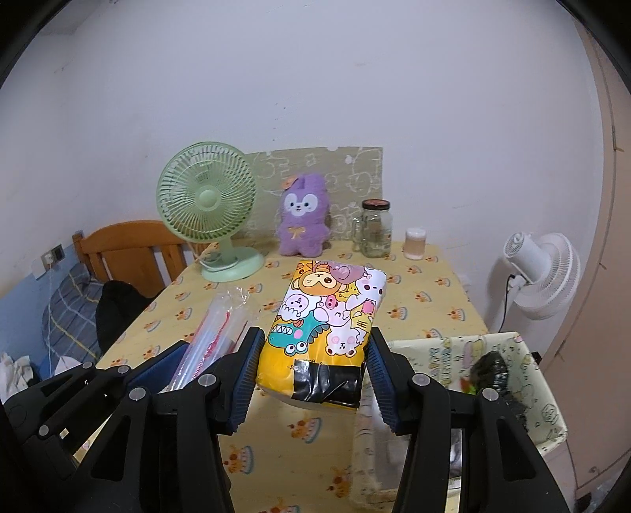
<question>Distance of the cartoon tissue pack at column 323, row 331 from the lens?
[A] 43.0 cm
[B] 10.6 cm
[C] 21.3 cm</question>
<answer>B</answer>
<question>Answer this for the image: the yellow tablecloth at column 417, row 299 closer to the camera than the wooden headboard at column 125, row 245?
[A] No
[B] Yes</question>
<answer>B</answer>
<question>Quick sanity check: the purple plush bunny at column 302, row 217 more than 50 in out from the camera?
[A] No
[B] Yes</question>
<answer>A</answer>
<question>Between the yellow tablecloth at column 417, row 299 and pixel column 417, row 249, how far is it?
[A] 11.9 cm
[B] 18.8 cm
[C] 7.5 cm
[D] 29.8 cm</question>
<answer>B</answer>
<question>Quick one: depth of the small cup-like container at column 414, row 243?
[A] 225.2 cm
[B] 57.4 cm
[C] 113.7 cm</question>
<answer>B</answer>
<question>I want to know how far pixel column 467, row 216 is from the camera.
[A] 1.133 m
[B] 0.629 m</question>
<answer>B</answer>
